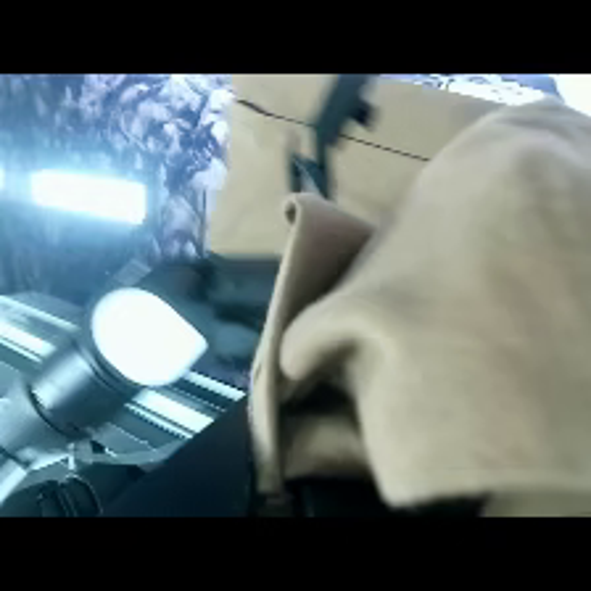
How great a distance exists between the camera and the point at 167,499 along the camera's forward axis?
13.1 centimetres

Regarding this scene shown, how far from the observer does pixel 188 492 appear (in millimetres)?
130
